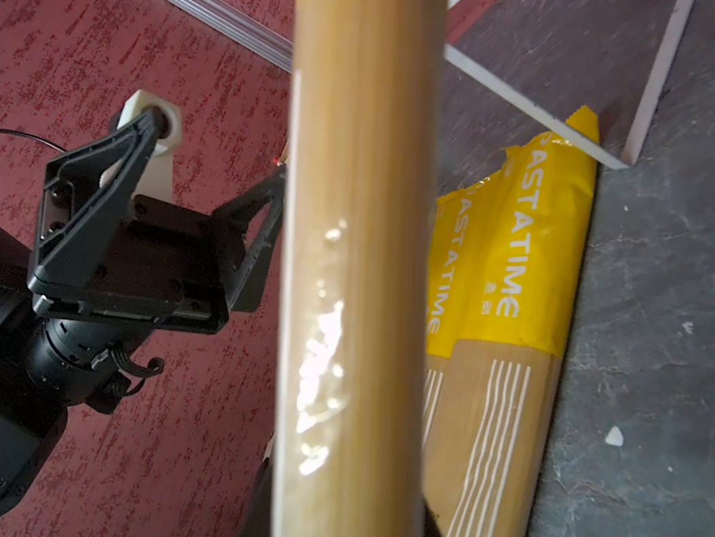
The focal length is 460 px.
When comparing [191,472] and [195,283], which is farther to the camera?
[191,472]

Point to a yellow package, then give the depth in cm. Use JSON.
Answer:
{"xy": [363, 182], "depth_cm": 5.3}

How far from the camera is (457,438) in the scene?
0.965 feet

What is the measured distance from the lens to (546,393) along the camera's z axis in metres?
0.269

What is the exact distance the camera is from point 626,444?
23.0 centimetres

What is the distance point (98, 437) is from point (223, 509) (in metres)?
0.203

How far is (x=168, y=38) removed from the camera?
2.424ft

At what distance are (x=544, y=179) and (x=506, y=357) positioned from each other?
11.3cm

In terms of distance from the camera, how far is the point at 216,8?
755 mm

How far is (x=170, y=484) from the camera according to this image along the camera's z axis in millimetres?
660

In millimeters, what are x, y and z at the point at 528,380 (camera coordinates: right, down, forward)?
(95, 58, 270)

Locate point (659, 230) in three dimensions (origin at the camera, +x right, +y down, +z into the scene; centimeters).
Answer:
(16.0, -2.0, 25.4)

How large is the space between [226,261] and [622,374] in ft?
0.714

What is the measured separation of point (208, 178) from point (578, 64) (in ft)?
1.846

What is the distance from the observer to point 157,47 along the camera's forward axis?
0.729 m

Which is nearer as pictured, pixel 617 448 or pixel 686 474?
pixel 686 474

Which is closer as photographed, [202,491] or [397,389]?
[397,389]

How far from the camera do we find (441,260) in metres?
0.401
